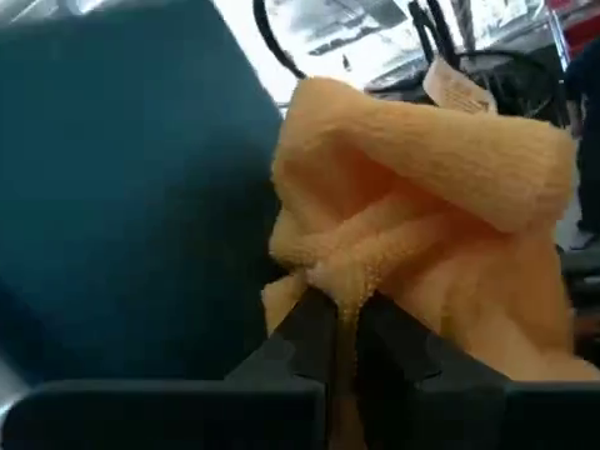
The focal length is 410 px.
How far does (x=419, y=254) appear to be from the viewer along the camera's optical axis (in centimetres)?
9.2

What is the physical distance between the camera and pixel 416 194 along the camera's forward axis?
0.315ft

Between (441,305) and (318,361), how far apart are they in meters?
0.039

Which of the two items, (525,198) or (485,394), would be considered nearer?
(485,394)

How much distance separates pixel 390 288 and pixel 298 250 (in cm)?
2.5

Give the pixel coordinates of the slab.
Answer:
[68,199]

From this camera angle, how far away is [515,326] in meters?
0.098

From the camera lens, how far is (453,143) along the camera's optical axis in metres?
0.089

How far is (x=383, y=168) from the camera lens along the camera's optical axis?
0.325 feet

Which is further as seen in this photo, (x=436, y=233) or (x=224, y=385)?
(x=436, y=233)

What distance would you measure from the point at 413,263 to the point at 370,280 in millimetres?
12

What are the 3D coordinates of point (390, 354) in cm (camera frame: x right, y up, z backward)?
(1.5, -2.2, -6.7)

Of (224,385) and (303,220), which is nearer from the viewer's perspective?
(224,385)

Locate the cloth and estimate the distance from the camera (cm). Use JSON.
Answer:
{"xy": [429, 238], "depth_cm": 9.3}

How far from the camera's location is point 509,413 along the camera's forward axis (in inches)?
1.41

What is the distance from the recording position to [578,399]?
0.034 m

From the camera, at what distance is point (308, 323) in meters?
0.077

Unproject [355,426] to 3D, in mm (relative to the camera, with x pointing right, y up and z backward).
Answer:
(12, -44, -87)

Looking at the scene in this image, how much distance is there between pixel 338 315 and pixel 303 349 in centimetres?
2.1
